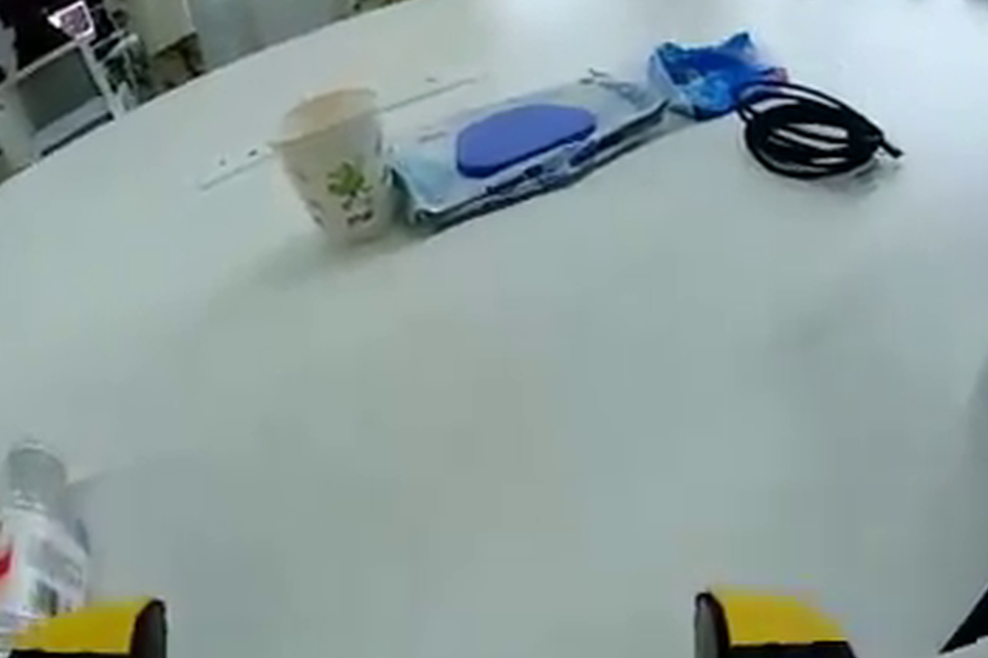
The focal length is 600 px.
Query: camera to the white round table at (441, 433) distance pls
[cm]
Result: 24 cm
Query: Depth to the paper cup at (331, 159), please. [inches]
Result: 13 in
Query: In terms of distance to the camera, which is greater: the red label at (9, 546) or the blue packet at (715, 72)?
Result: the blue packet
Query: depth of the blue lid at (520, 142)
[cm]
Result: 39 cm
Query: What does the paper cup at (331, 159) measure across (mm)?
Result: 58 mm
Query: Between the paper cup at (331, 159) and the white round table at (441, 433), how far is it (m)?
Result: 0.18 m
